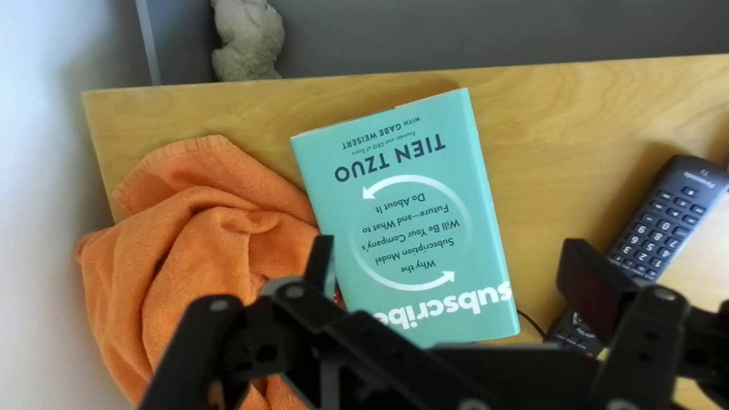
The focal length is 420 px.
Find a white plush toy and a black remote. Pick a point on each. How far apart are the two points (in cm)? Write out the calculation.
White plush toy: at (249, 23), depth ≈ 53.1 cm
Black remote: at (687, 191), depth ≈ 33.8 cm
Offset in the image plane ≈ 46.5 cm
Depth offset = 53.1 − 33.8 = 19.3 cm
Straight-line distance = √(offset in the image plane² + depth offset²) = √(46.5² + 19.3²) = 50.3 cm
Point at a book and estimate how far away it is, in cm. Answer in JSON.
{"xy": [393, 167], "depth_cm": 37.0}
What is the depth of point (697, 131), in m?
0.345
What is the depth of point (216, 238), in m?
0.373
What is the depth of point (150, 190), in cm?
43.9
